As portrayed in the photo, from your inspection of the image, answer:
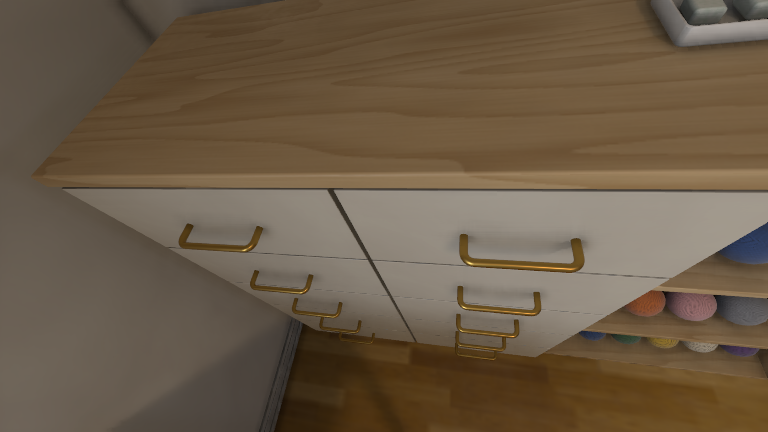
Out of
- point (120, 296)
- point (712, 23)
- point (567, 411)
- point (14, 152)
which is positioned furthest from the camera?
point (567, 411)

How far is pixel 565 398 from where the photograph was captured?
3.380 ft

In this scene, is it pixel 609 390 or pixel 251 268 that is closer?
pixel 251 268

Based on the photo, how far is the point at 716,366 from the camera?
90.9 cm

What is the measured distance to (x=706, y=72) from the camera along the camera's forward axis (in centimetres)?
27.5

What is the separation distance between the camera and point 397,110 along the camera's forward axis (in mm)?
328

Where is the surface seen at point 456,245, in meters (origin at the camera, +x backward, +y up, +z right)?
(-0.390, -0.038, 0.093)

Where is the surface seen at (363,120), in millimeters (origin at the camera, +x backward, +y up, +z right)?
(-330, 104, -22)

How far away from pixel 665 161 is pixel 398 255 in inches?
11.97

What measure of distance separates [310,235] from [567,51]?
37.8 centimetres

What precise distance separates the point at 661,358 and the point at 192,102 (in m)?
1.380

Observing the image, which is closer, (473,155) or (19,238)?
(473,155)

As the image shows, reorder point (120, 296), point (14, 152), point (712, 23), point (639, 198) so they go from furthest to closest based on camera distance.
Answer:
point (120, 296) > point (14, 152) > point (712, 23) > point (639, 198)

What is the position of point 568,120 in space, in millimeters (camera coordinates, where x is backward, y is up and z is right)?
(-276, 87, 168)

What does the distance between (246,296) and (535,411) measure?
104.6cm

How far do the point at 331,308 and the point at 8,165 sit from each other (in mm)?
646

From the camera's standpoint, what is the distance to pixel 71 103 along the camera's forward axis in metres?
0.540

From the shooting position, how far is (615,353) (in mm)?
972

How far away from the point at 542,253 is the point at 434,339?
2.341 ft

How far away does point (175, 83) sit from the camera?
1.490 ft

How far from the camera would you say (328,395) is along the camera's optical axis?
1.171 m

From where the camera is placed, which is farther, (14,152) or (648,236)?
(14,152)

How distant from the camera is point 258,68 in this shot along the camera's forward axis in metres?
0.431
